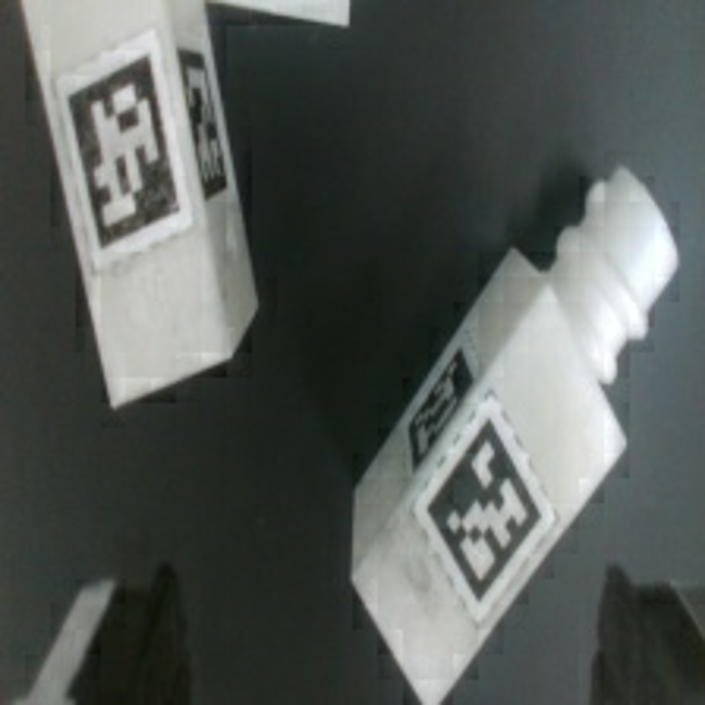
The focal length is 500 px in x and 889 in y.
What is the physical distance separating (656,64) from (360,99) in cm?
8.1

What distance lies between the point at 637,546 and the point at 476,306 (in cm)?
6.9

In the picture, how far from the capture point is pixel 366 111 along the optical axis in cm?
13.9

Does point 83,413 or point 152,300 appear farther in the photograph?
point 83,413

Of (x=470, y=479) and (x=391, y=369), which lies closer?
(x=470, y=479)

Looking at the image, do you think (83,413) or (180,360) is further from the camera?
(83,413)

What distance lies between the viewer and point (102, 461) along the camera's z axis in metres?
0.15

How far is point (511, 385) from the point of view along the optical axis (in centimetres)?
11.8

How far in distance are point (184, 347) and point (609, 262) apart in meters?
0.10

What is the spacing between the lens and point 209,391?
0.15m

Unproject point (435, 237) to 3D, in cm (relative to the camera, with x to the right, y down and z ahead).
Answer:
(2.3, -1.8, 14.4)

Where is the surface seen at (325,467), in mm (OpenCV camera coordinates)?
(-10, 21, 155)

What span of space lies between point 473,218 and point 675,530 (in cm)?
8.6

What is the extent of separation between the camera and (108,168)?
0.11 m

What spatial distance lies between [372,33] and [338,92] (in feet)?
0.04

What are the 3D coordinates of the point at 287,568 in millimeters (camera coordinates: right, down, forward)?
(-22, 40, 160)

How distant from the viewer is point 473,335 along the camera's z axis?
0.447 feet

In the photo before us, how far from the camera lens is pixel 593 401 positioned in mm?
118

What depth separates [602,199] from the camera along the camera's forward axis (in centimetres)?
12.4

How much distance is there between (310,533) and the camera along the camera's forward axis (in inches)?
6.22

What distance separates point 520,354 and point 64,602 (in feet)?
0.49
